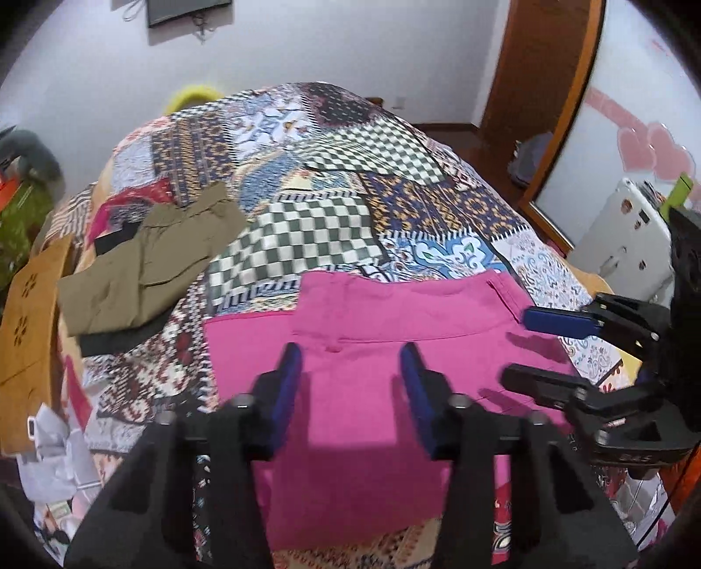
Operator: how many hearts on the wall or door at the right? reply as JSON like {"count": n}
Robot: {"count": 2}
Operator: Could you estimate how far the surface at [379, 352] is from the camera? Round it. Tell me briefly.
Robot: 16 centimetres from the camera.
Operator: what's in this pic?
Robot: A robot's black grippers reach over pink clothing laid on a bed with a patchwork-patterned cover, with a folded olive garment off to the left.
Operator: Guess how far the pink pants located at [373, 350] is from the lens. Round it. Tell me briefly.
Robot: Around 16 centimetres.
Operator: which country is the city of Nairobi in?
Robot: Nairobi is in Kenya.
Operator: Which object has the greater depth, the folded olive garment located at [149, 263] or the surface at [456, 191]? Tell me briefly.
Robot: My answer is the surface at [456, 191].
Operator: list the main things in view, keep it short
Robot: bed, patterned cover, clothing, gripper arms, wooden door, white case-like object
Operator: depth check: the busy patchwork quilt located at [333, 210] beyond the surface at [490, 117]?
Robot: Nope
